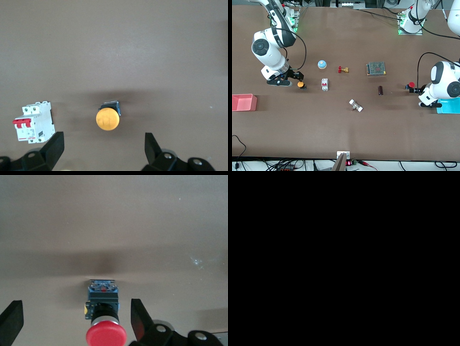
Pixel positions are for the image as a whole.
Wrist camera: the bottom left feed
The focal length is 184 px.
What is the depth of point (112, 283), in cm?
23.1
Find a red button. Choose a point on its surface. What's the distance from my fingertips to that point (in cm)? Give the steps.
Where the fingertips would meet: pixel (77, 303), depth ≈ 16.4 cm
Red button: pixel (105, 327), depth ≈ 16.8 cm
Forward = object depth - fingertip depth = 16.8 - 16.4 = 0.4 cm
Right of the fingertips ≈ 2.5 cm
Down from the fingertips ≈ 2.3 cm
Straight-line distance = √(forward² + right² + down²) = √(0.4² + 2.5² + 2.3²) = 3.4 cm
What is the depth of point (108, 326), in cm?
16.8
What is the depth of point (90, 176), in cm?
18.8
